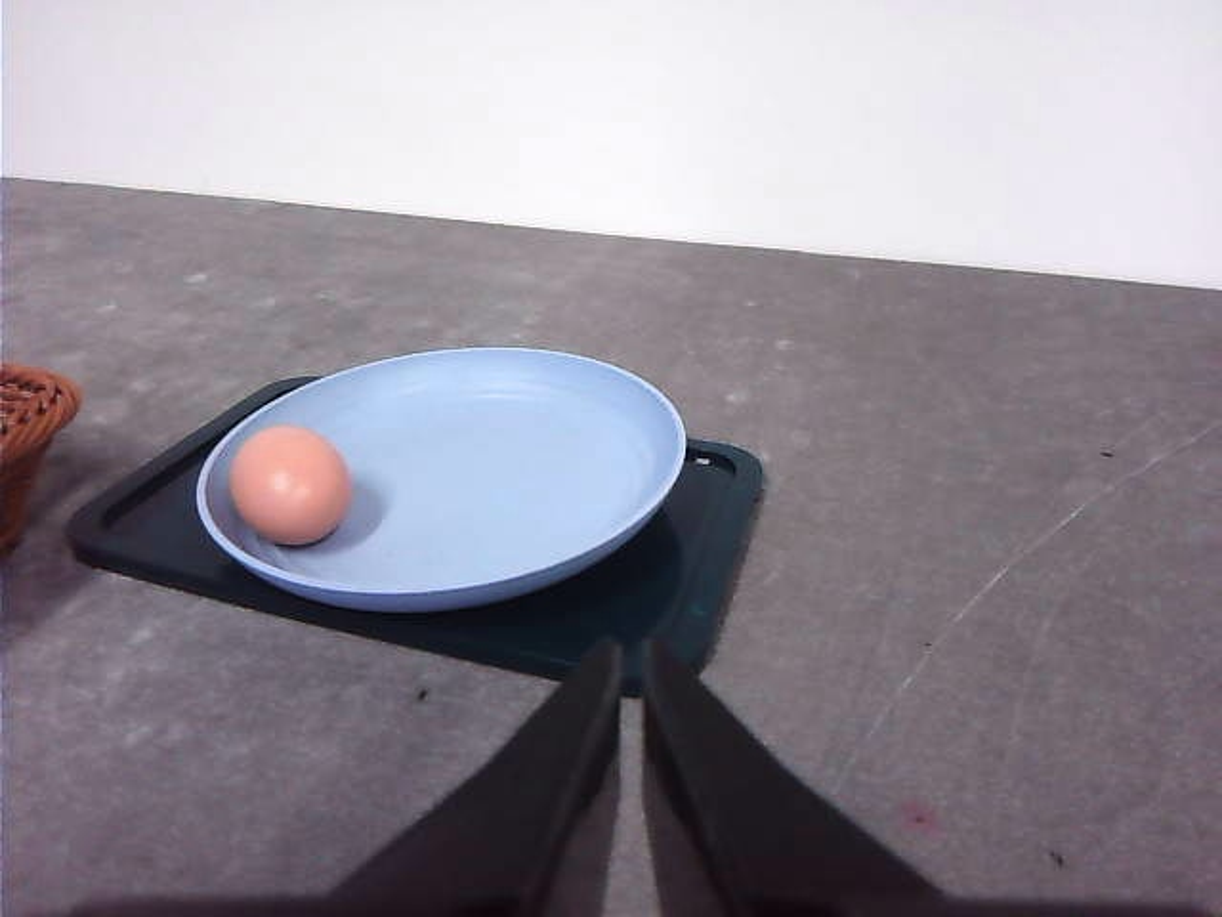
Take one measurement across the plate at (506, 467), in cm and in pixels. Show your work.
True size ≈ 18.8 cm
Edge pixels: (203, 520), (683, 440)
Size in pixels = sqrt((683 - 203)^2 + (520 - 440)^2) = 487 px
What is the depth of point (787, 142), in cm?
66.9
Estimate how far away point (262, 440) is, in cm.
34.1
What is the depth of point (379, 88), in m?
0.725
